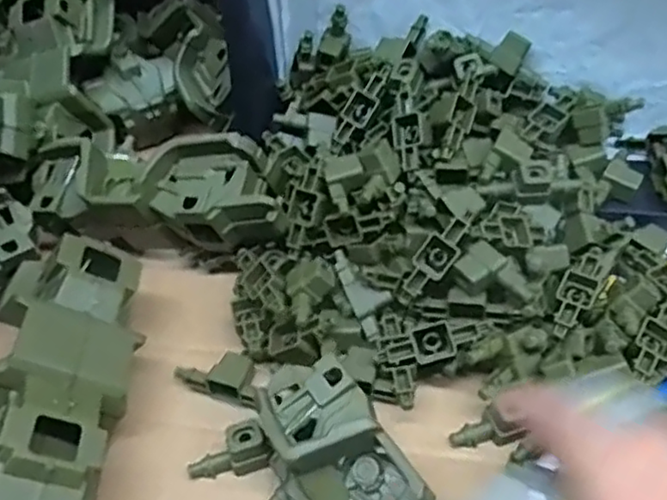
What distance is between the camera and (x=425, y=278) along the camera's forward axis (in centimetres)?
39.1

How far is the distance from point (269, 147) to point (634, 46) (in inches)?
10.41

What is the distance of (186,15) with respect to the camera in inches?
21.82

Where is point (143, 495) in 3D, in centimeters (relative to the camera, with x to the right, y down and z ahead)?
(-10.6, 13.7, 36.8)

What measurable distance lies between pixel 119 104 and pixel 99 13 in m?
0.08

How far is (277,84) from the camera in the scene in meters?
0.48

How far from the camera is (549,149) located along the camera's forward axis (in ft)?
1.50

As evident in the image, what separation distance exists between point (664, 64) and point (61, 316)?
1.409 feet

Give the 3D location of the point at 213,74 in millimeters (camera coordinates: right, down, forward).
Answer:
(-94, -138, 517)

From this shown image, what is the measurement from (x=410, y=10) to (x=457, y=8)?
3.3cm

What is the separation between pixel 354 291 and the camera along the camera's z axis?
40.6cm

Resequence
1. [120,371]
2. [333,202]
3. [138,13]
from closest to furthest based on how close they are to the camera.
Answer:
1. [120,371]
2. [333,202]
3. [138,13]

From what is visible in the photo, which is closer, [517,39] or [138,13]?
[517,39]

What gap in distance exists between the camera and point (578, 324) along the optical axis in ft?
1.22

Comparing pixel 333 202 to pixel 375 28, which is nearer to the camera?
pixel 333 202

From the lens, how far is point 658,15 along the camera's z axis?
17.79 inches

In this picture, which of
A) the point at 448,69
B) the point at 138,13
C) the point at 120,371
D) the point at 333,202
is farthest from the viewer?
the point at 138,13

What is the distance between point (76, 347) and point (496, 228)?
0.823ft

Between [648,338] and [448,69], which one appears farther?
[448,69]

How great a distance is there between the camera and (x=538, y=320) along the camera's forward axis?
0.38 metres

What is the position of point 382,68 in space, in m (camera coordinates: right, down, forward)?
(0.034, -0.123, 0.450)

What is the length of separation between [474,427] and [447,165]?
6.63 inches

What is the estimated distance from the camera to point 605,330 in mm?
376
